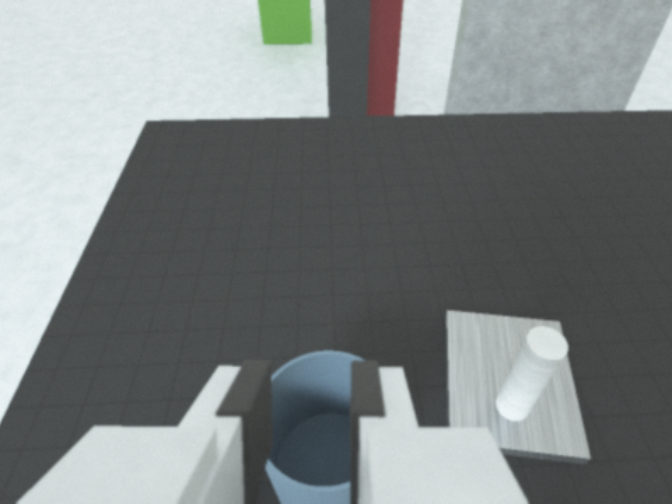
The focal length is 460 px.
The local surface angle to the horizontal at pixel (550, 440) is 0 deg.
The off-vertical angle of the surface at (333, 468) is 90 deg.
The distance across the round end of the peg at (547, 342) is 2 cm.
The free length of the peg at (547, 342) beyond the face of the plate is 7 cm.
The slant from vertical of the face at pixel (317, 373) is 1 deg.
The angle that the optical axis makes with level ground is 46 deg.
